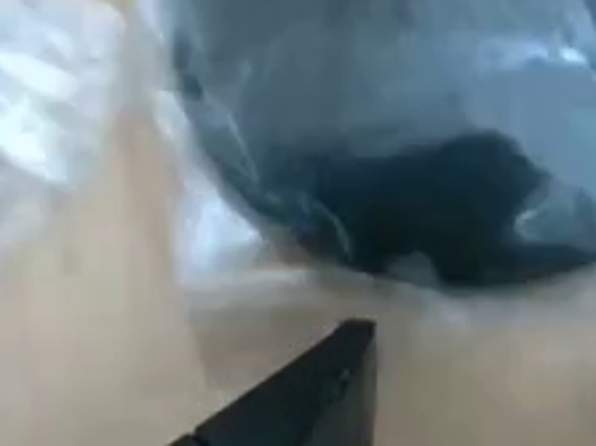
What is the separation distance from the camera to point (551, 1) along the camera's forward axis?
11.3 cm

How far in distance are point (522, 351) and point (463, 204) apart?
2.0cm

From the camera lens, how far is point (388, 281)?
0.361 feet

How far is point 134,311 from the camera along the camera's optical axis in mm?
111

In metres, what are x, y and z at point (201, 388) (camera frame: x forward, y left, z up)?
(0.110, 0.011, -0.020)

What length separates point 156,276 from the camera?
11.2cm

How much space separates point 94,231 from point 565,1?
0.224 ft

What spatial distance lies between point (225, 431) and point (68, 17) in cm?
6.4

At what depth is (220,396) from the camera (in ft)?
0.360

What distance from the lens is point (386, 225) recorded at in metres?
0.111

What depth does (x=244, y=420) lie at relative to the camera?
7.9cm

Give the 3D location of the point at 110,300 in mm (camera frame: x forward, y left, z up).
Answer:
(111, 22, -9)

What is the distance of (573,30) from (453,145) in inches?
0.91

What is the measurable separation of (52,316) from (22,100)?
0.027 m

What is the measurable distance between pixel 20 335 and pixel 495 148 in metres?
0.063

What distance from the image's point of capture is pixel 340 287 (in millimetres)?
110

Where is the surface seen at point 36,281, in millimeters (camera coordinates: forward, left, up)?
(112, 31, -7)

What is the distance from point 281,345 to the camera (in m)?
0.110
